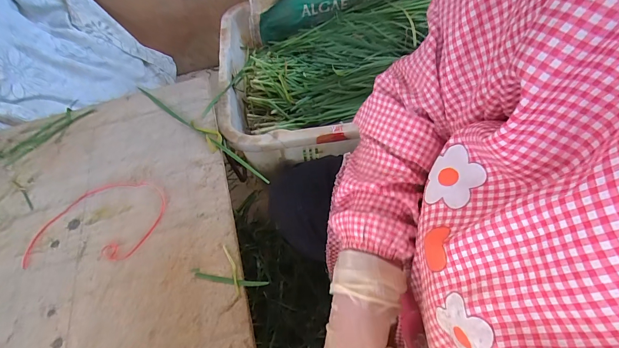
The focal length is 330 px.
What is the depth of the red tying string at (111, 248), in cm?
46.1
